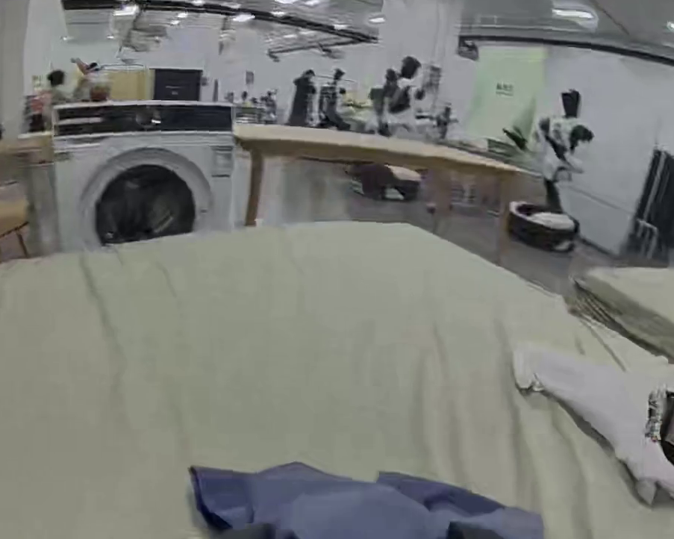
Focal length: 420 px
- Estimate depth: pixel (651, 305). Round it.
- 132 cm
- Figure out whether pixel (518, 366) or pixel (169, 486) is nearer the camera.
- pixel (169, 486)
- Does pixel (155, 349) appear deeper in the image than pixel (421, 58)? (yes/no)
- no
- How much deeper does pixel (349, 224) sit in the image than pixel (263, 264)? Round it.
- 34 cm
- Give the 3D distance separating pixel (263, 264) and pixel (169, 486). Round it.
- 50 cm
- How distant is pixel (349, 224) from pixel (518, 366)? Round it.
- 67 cm
